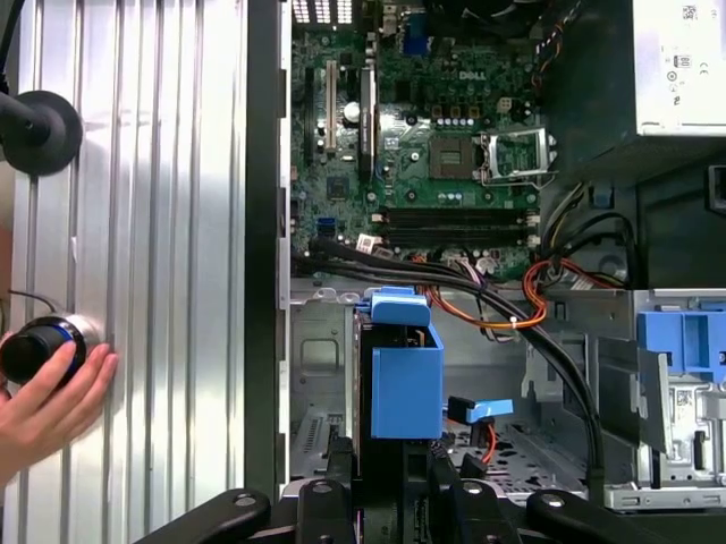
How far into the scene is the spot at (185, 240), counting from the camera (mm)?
About 442mm from the camera.
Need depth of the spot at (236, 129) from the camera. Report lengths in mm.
It's roughly 448mm from the lens.
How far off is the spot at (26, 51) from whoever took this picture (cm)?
Close to 44.4cm.
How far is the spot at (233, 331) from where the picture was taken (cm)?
I'd estimate 43.8cm.
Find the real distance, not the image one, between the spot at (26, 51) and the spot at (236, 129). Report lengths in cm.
Estimated: 22.3cm.
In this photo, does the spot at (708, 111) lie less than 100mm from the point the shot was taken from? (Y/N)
N.
